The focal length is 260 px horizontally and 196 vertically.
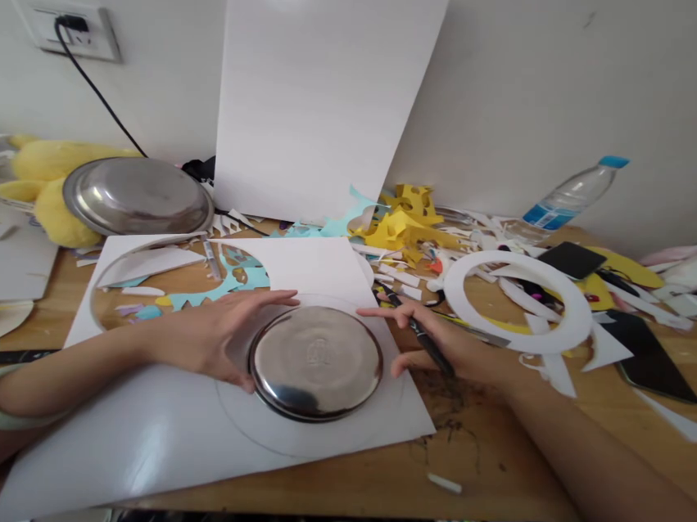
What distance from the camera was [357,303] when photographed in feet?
1.114

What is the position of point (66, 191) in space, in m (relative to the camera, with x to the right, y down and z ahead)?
(-0.360, -0.119, 0.280)

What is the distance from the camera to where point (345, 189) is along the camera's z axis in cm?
43.1

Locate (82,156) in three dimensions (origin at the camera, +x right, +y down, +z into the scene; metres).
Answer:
(-0.381, -0.200, 0.315)

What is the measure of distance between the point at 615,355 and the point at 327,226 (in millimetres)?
435

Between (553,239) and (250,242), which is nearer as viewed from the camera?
(250,242)

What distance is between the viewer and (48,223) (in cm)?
26.6

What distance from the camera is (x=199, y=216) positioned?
382mm

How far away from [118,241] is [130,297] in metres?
0.094

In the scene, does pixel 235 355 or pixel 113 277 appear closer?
pixel 235 355

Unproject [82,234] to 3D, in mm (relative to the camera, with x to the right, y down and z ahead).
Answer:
(-335, -44, 281)

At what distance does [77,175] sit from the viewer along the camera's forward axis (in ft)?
0.925

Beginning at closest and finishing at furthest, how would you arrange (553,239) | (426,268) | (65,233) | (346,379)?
(346,379)
(65,233)
(426,268)
(553,239)

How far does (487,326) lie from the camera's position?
373 mm

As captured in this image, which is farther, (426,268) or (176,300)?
(426,268)

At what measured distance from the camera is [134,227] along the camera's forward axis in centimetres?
31.6

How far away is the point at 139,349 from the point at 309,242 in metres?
0.264

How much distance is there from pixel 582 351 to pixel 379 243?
317mm

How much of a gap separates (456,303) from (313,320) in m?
0.210

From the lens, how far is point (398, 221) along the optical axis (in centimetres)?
43.4

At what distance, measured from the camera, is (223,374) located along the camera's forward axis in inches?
8.01

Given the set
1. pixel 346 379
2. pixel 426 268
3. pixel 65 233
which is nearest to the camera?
pixel 346 379

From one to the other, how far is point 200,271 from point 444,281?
0.348m
